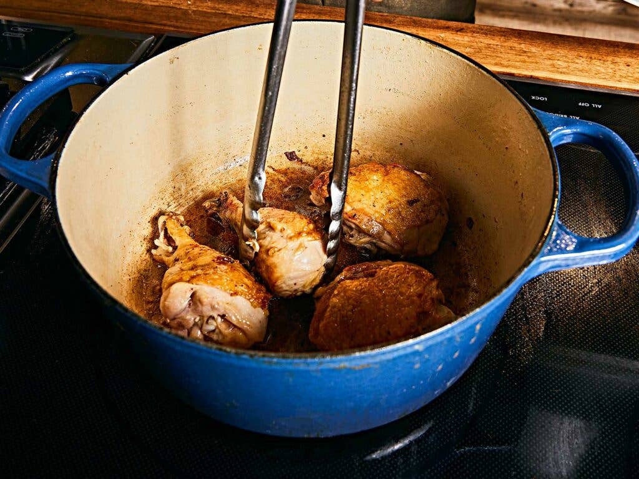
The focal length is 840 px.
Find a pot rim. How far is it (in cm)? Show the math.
Pixel: (306, 356)
Edge pixels: (76, 264), (555, 214)
Span in the image = sqrt((555 - 76)**2 + (264 - 214)**2) = 482 px
Real span ~ 25.0 cm
Depth = focal length * real span / span in the image = 840 * 25.0 / 482 = 43.6 cm
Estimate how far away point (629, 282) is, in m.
0.611
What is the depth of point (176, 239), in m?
0.599
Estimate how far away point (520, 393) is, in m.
0.556
